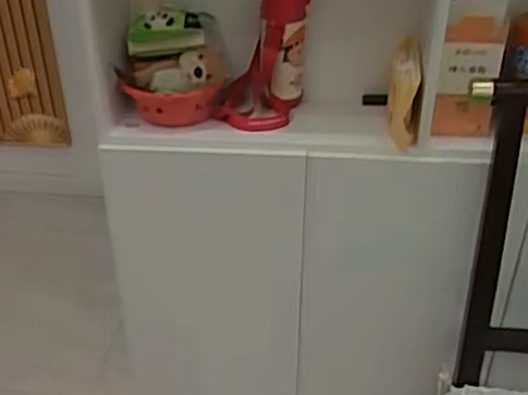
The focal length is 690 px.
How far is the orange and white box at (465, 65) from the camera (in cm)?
108.9
